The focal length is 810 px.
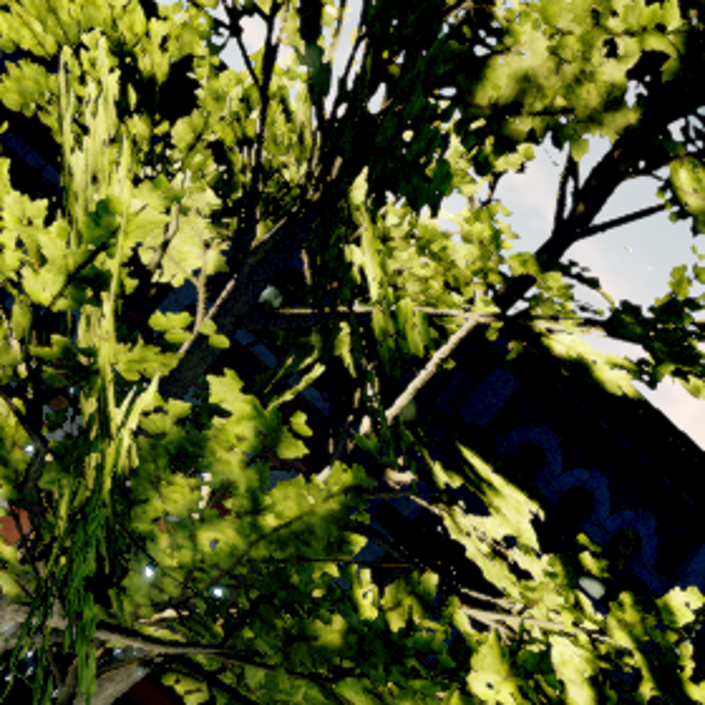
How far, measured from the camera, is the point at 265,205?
7880 millimetres

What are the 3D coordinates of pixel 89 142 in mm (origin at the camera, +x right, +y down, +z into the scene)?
(-1623, -1320, 4875)

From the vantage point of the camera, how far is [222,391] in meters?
5.16

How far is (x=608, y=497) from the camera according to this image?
12113 millimetres

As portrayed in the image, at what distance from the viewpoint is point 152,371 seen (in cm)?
492

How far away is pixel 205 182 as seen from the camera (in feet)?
23.7

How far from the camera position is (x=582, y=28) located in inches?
199

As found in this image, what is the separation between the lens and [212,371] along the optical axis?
38.1ft

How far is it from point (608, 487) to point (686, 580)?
176 cm

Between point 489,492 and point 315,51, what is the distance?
6623mm

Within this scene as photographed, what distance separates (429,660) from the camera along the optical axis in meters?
11.9

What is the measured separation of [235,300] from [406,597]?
8.62ft

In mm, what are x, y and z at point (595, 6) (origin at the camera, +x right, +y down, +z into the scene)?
(1577, -2261, 4969)

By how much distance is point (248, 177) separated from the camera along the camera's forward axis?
8183mm

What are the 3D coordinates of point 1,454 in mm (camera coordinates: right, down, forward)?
(-2507, 686, 5925)

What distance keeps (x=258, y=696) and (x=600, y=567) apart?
398cm

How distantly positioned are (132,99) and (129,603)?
13.4 feet

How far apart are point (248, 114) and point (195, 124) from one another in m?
1.06
